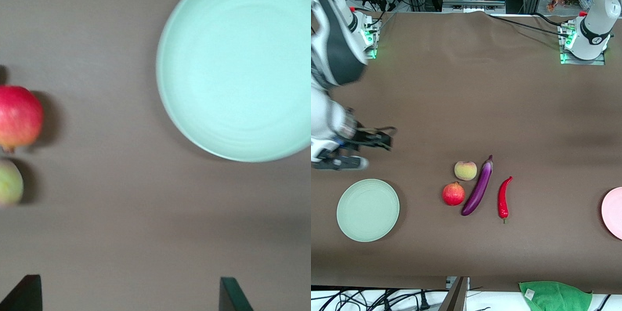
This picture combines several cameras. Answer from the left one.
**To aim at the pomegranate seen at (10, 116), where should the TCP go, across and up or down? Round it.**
I'd say 16 centimeters to the left and 10 centimeters up.

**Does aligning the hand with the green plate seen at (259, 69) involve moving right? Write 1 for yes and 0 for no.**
1

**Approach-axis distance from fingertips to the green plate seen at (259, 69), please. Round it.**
23 centimeters forward.

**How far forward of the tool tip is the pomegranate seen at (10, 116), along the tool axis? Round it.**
Estimated 21 centimeters.

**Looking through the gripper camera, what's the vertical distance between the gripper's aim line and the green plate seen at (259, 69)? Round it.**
Moving 16 centimeters up aligns it.

